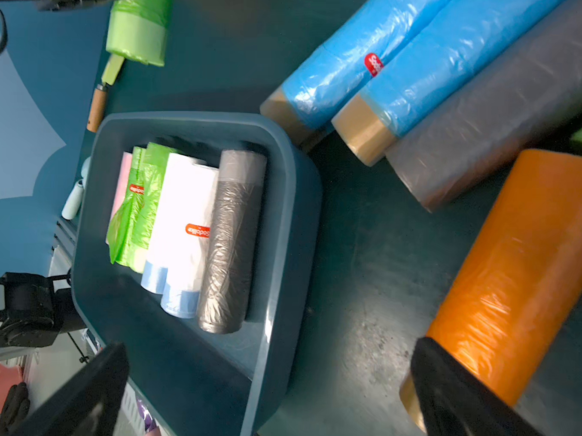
> Tell me how far into the scene the surface at (53, 61) sits, measured from the camera.
Approx. 20.9 inches.
> Camera-to-surface at (539, 124) range?
Approx. 6.2 inches.
> closest to cam between the surface at (265, 246) and the surface at (126, 16)?
The surface at (126, 16).
> What is the Euclidean distance between the surface at (518, 132) and the surface at (265, 246)?
Approx. 7.9 inches.
